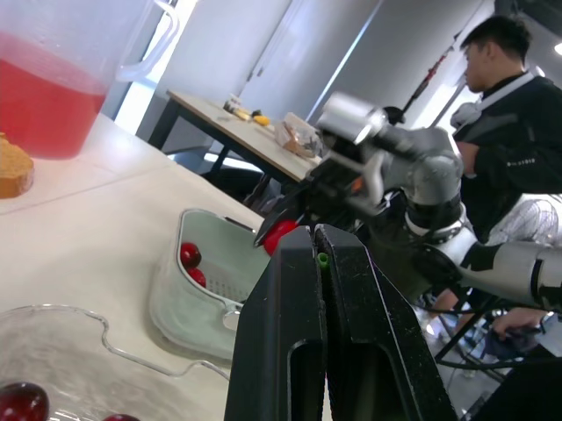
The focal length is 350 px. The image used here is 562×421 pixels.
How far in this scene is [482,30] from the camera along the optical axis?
1017 millimetres

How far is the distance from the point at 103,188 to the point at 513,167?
0.97 m

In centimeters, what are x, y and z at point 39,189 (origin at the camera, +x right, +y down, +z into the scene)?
(-27.8, -2.6, 39.3)

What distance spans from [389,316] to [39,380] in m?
0.25

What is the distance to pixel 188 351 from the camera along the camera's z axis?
30.3cm

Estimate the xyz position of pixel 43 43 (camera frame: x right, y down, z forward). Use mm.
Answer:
(-273, -194, 391)

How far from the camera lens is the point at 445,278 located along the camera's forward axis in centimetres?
41.8

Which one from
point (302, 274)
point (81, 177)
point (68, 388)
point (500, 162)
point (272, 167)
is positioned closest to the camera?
point (302, 274)

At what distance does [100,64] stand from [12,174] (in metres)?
0.19

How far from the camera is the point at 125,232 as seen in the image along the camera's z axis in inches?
16.05

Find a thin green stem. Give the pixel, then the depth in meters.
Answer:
(322,259), 0.076 meters

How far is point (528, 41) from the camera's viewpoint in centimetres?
98.7

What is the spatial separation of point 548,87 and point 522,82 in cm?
6.3

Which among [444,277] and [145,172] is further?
[145,172]

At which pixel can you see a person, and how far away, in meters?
(510, 105), 0.953 meters

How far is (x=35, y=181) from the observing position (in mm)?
402

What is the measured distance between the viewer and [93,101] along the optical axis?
0.47 meters

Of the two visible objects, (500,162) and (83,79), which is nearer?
(83,79)

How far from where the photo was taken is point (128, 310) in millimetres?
308
